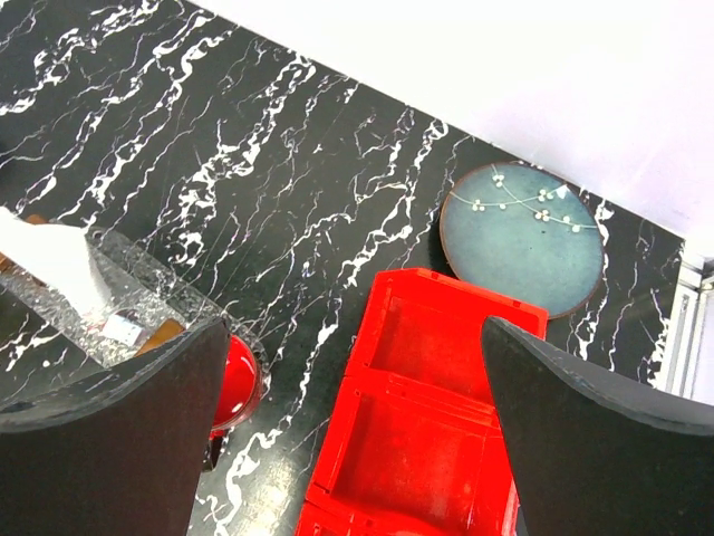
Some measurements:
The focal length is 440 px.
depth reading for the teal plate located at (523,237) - 55.9 cm
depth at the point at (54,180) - 51.4 cm
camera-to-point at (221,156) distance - 55.3 cm
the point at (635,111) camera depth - 47.9 cm
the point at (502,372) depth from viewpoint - 12.8 cm
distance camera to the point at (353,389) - 43.2 cm
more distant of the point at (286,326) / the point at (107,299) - the point at (286,326)
